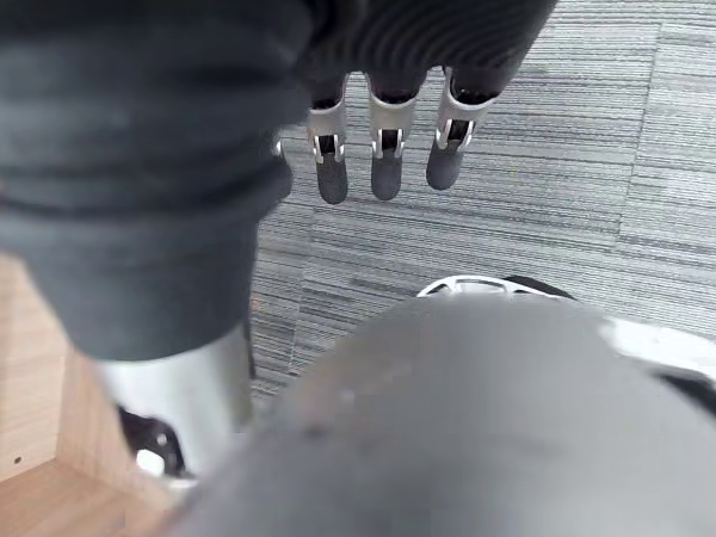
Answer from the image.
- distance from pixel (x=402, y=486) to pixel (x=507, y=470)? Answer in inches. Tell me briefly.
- The Euclidean distance from pixel (x=402, y=486) to pixel (x=507, y=470) measures 0.9 in.
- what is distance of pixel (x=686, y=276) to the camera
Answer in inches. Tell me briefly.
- From the lens, pixel (x=686, y=276) is about 19.4 in away.
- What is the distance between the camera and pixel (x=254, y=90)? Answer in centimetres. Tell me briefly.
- The estimated depth of pixel (x=254, y=90) from the camera is 5.2 cm.
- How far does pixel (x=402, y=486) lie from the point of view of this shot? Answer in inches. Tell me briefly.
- Pixel (x=402, y=486) has a depth from the camera of 3.0 in.
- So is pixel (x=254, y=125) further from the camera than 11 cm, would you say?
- no
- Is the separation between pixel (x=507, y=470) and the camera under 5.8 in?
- yes
